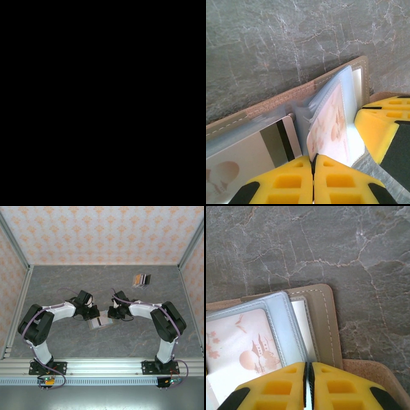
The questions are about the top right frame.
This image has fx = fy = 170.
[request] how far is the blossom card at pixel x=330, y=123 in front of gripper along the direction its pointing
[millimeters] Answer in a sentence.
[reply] The approach depth from the fingertips to the blossom card at pixel x=330, y=123 is about 27 millimeters.
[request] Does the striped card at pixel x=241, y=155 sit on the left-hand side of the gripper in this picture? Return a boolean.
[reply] true
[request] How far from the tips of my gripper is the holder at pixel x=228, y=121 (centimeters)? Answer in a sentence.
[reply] The holder at pixel x=228, y=121 lies roughly 5.1 centimeters from the fingertips.
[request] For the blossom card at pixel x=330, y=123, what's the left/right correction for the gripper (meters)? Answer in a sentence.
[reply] In the left-right direction, the blossom card at pixel x=330, y=123 is displaced from the claw by 0.011 meters right.
